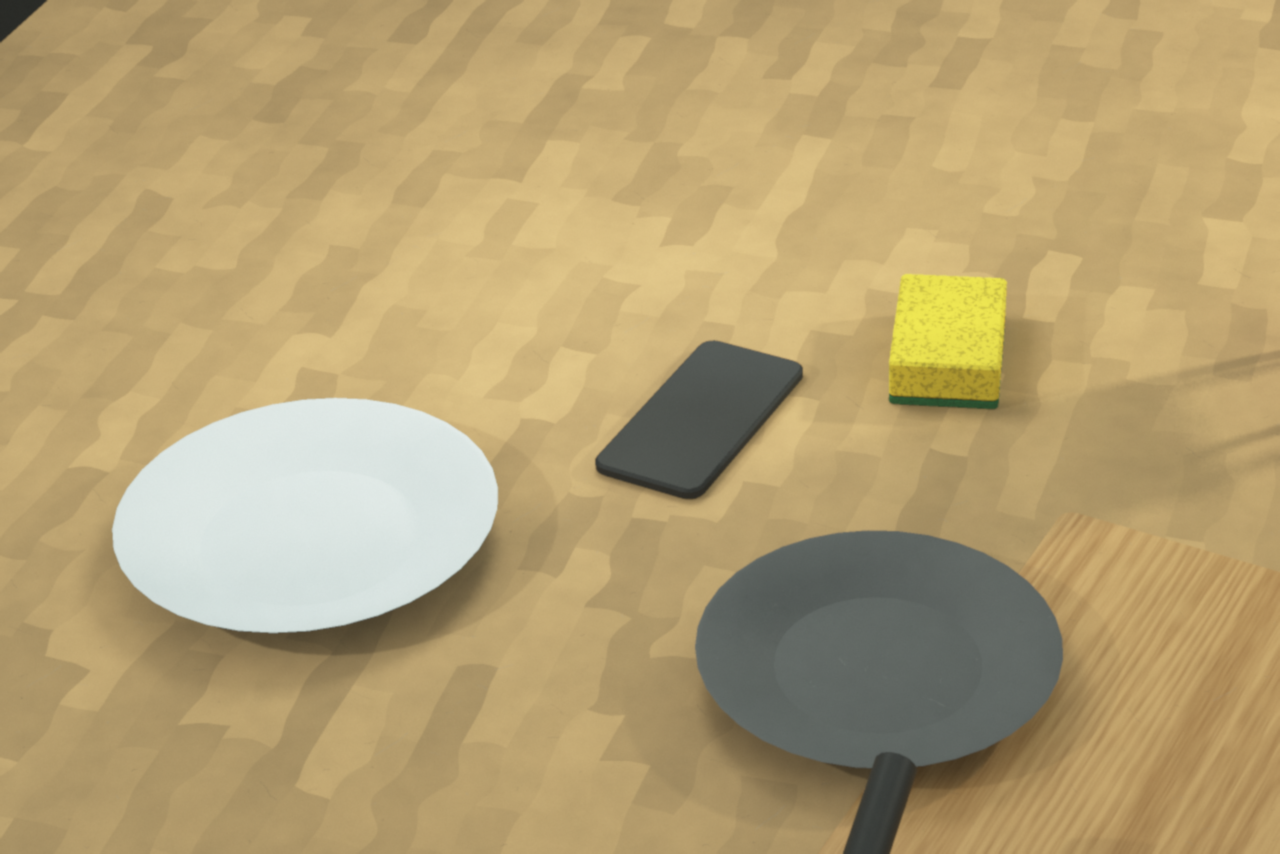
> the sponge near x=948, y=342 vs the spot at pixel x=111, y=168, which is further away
Of the sponge near x=948, y=342 and the spot at pixel x=111, y=168, the camera is farther from the spot at pixel x=111, y=168.
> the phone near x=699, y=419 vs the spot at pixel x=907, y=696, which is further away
Of the phone near x=699, y=419 and the spot at pixel x=907, y=696, the camera is farther from the phone near x=699, y=419.
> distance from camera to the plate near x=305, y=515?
The scene depth at the plate near x=305, y=515 is 1.58 m.
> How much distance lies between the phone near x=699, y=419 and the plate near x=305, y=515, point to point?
The straight-line distance between the phone near x=699, y=419 and the plate near x=305, y=515 is 0.25 m.
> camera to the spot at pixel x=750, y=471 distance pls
In this image, the depth of the spot at pixel x=750, y=471 is roughly 1.60 m.
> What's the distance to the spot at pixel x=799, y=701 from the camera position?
Judging by eye, the spot at pixel x=799, y=701 is 1.42 m from the camera.
